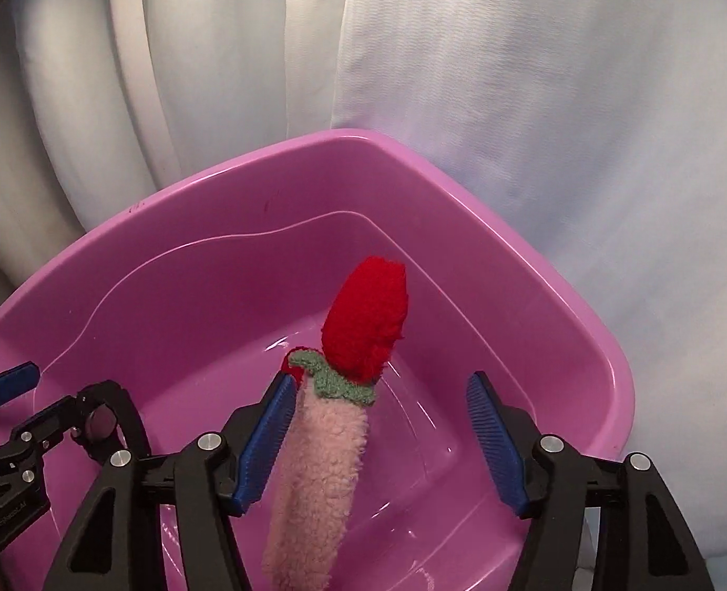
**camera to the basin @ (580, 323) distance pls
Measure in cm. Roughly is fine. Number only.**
13

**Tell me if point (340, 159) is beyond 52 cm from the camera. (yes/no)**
no

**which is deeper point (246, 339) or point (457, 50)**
point (246, 339)

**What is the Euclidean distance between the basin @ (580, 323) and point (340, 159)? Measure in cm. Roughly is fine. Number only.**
19

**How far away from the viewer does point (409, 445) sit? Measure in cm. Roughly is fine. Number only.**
27

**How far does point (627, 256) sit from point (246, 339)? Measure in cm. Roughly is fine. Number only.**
32

